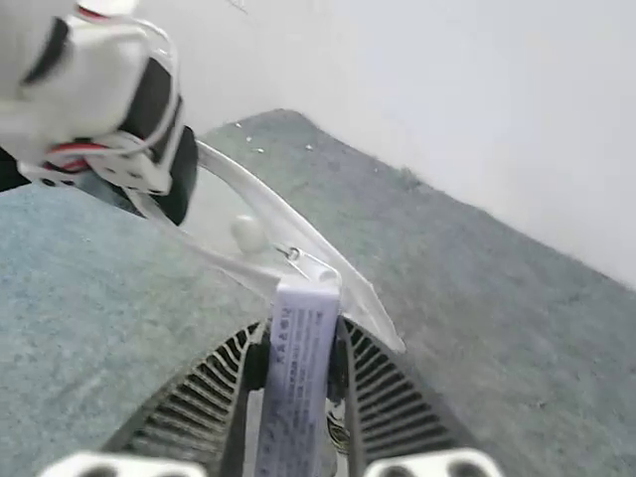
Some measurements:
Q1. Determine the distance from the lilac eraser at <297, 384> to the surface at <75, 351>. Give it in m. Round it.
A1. about 0.29 meters

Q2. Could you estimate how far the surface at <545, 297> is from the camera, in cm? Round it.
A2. about 40 centimeters

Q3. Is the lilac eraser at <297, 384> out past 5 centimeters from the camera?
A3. yes

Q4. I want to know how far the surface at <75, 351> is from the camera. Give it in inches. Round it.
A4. about 13 inches

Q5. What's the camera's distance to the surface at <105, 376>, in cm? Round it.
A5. about 32 centimeters

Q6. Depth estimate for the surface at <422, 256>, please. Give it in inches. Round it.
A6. about 17 inches

